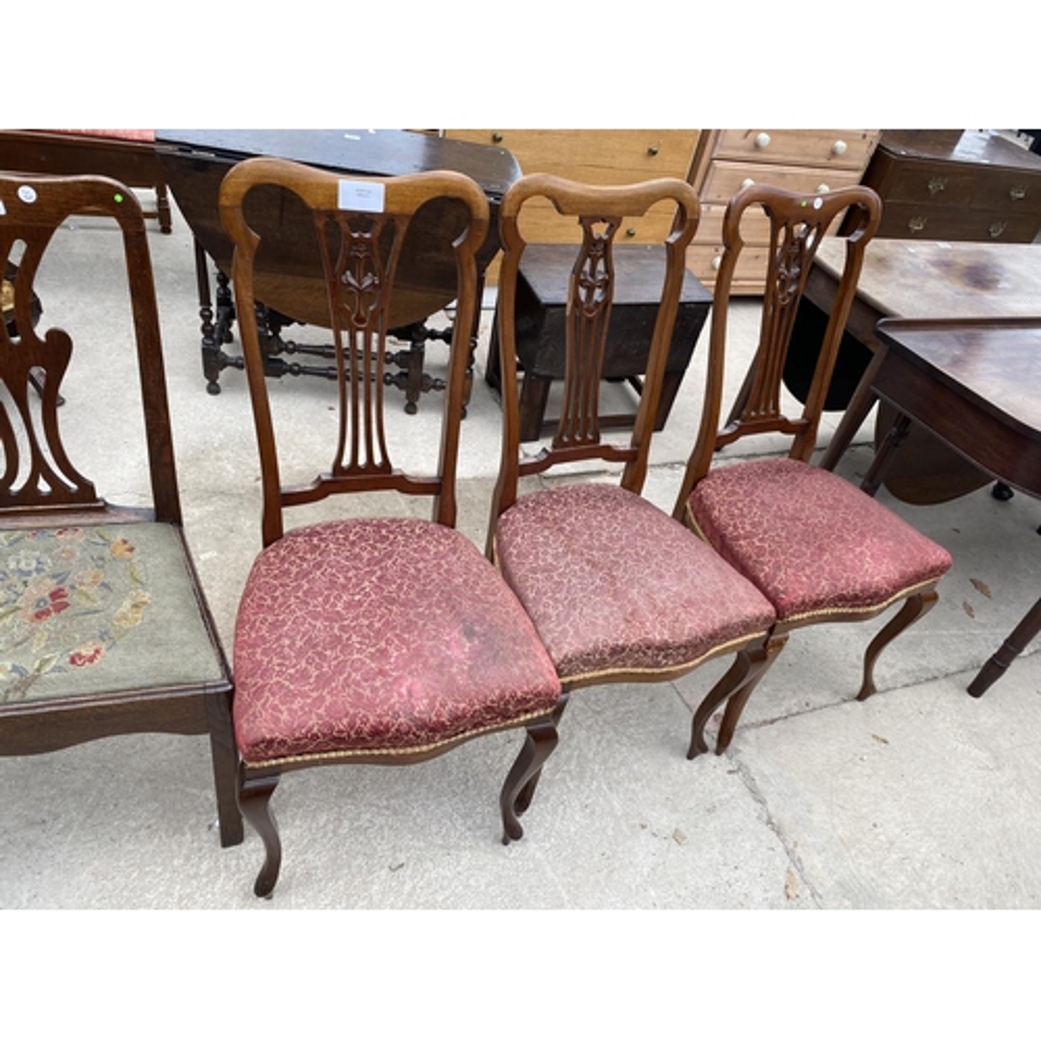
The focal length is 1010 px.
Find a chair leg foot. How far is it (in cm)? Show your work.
Location: (527, 771)
Endpoints: (502, 844), (565, 694)
Size in pixels = sqrt((565 - 502)^2 + (844 - 694)^2) = 163 px
True size ≈ 26.4 cm
Distance = focal length * true size / size in pixels = 1010 * 26.4 / 163 = 163.6 cm
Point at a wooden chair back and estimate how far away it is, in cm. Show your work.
Location: (354, 317)
Endpoints: (350, 180), (363, 488)
Size in pixels = sqrt((363 - 350)^2 + (488 - 180)^2) = 308 px
True size ≈ 49.2 cm
Distance = focal length * true size / size in pixels = 1010 * 49.2 / 308 = 161.3 cm
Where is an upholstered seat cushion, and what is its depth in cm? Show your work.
Location: (379, 644)
Endpoints: (234, 652), (538, 640)
Size in pixels = sqrt((538 - 234)^2 + (652 - 640)^2) = 304 px
True size ≈ 45.4 cm
Distance = focal length * true size / size in pixels = 1010 * 45.4 / 304 = 150.8 cm
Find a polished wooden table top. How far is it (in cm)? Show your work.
Location: (282, 213)
Endpoints: (169, 184), (494, 225)
Size in pixels = sqrt((494 - 169)^2 + (225 - 184)^2) = 328 px
True size ≈ 74.6 cm
Distance = focal length * true size / size in pixels = 1010 * 74.6 / 328 = 229.7 cm
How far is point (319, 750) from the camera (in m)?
1.431
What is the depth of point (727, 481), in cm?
196.9
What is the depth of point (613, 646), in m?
1.601
